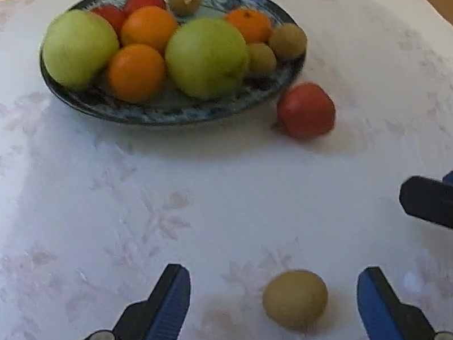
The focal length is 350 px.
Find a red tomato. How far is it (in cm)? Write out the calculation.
Position in the image: (306, 111)
Endpoints: (278, 126), (331, 99)
Size in pixels = sqrt((331 - 278)^2 + (126 - 99)^2) = 59 px
Real size ≈ 3.2 cm
Depth = focal length * real size / size in pixels = 350 * 3.2 / 59 = 19.0 cm
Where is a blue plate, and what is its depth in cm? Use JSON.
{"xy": [173, 113], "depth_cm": 17.7}
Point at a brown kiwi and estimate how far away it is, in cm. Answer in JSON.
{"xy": [295, 298], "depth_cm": 12.6}
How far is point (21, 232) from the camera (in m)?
0.130
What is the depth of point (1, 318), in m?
0.106
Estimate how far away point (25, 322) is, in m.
0.109
